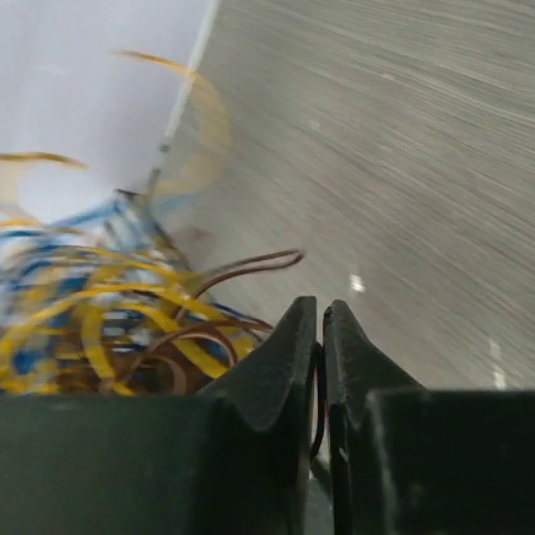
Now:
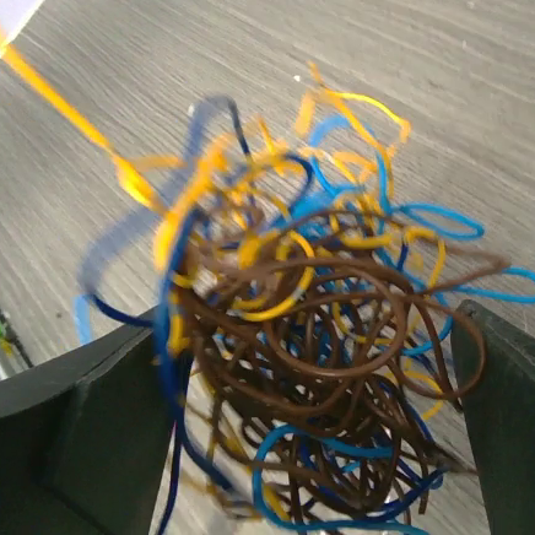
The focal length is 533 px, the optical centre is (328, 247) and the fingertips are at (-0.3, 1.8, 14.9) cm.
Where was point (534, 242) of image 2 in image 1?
out of view
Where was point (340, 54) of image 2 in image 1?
[418, 45]
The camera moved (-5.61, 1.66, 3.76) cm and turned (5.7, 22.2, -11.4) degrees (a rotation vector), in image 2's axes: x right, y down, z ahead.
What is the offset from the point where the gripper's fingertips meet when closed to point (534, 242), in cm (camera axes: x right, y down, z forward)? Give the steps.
Match in image 1: out of view, so can't triangulate
Depth ~ 20.8 cm
Right of the camera = (x - centre x) * depth / focal length = (534 - 328) * 20.8 / 533 = 8.0 cm
Down from the camera = (y - centre y) * depth / focal length = (242 - 247) * 20.8 / 533 = -0.2 cm
Offset = (right, down, depth) - fingertips = (8.0, -0.2, 20.8) - (-0.3, 1.8, 14.9) = (8.3, -2.0, 5.9) cm
Would the fingertips close on that exact spot? no
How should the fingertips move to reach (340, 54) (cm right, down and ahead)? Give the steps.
Match in image 1: (418, 45)
Lens distortion: small
Corrected for the turn = (418, 45) rotated by (-5.7, -22.2, 11.4) degrees = (243, 105)
Parallax in x = 243 - 340 = -97 px
Pixels from centre = 243 - 328 = -85 px
Depth = (focal length * move right - pixels from centre * move ahead) / parallax = (533 * (-5.61) - (-85) * 3.76) / (-97) = (-2990.13 - (-319.6)) / (-97) = -2670.53 / (-97) = 27.5 cm
Right of the camera = (x - centre x) * depth / focal length = (340 - 328) * 27.5 / 533 = 0.6 cm
Down from the camera = (y - centre y) * depth / focal length = (54 - 247) * 27.5 / 533 = -10.0 cm
Offset = (right, down, depth) - fingertips = (0.6, -10.0, 27.5) - (-0.3, 1.8, 14.9) = (0.9, -11.8, 12.6) cm
Would the fingertips close on that exact spot? no
